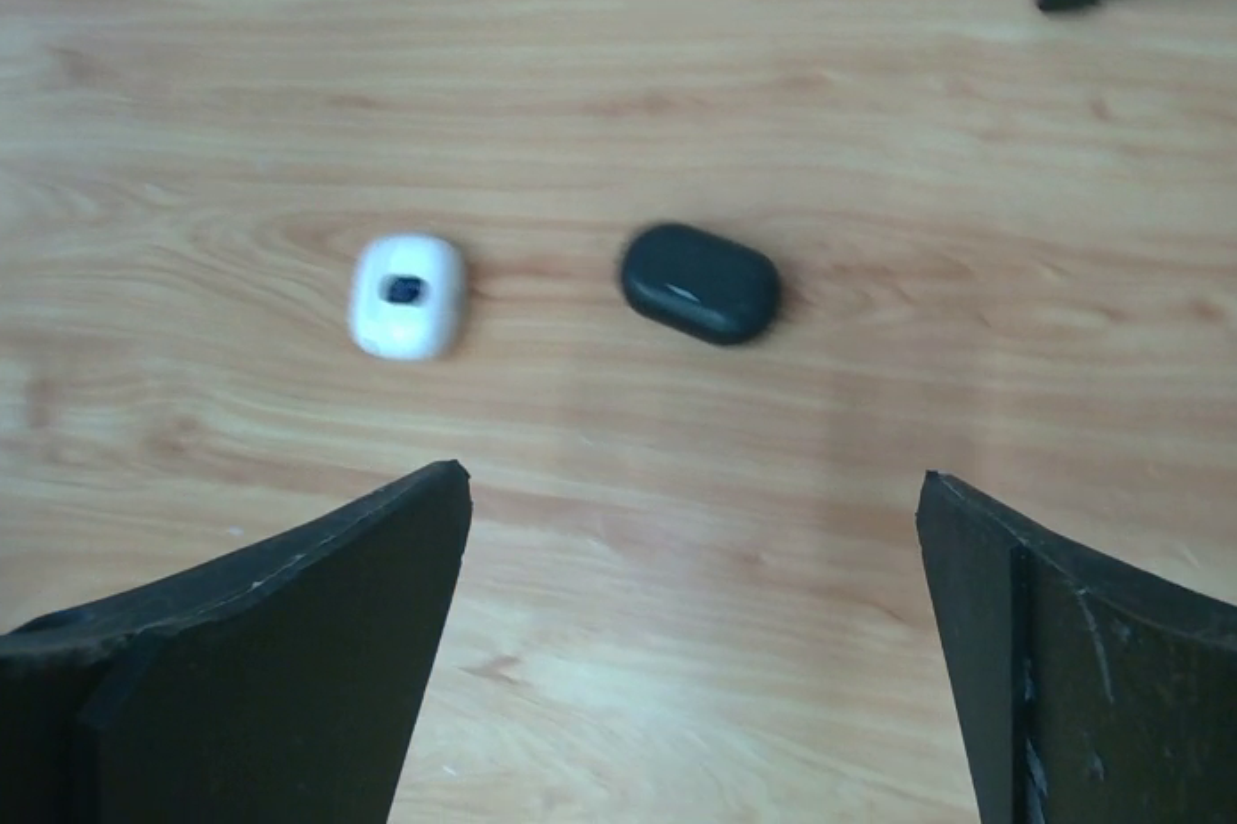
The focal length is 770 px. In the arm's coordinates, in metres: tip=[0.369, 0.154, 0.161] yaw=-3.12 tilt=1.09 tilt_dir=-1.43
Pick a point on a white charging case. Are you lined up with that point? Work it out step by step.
White charging case: pixel (410, 271)
Spot straight below the gripper: (797, 514)
Error right in the image ≈ -0.154 m
Error up in the image ≈ 0.100 m
Image right, in the arm's axes = (cos(yaw), sin(yaw)) = (cos(-3.12), sin(-3.12)) = (-1.000, -0.022)
Image up, in the arm's axes = (-sin(yaw), cos(yaw)) = (0.022, -1.000)
Move = error right × image right + error up × image up = -0.154 × (-1.000, -0.022) + 0.100 × (0.022, -1.000) = (0.156, -0.097) m
Goal = tip + move = (0.369, 0.154) + (0.156, -0.097) = (0.525, 0.057) m
Length of the move = √(0.156² + (-0.097)²) = 0.184 m
Lined up (within 0.02 m)? 0.184 ≥ 0.02, so no
